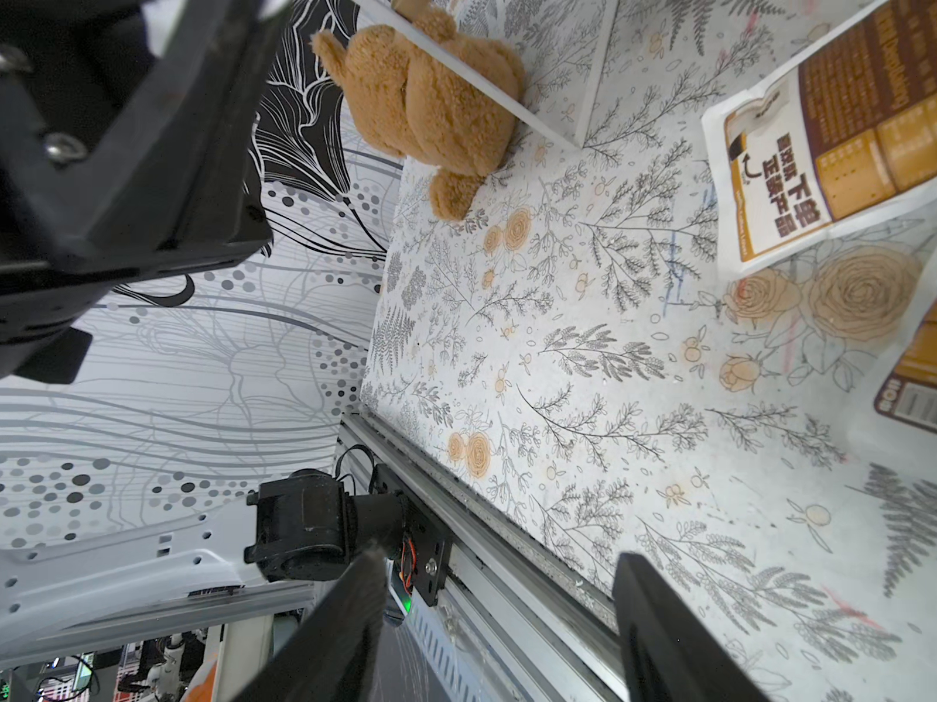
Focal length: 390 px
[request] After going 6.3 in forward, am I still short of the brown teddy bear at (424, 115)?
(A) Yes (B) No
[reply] A
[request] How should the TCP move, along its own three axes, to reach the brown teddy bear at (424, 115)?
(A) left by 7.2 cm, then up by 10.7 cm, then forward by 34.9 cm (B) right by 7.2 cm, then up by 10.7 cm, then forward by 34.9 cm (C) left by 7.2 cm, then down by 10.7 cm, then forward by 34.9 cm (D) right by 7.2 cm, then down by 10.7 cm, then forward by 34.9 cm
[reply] A
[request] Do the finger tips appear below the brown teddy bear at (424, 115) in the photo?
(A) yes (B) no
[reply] A
